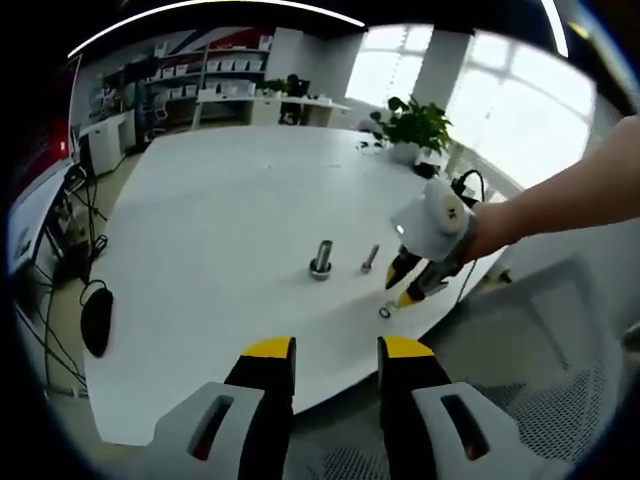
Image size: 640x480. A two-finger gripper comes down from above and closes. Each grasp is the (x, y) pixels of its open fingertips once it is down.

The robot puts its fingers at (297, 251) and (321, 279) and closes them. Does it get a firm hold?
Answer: No

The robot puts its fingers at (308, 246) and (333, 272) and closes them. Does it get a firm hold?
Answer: Yes

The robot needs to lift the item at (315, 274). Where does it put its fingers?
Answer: [[307, 255], [337, 262]]

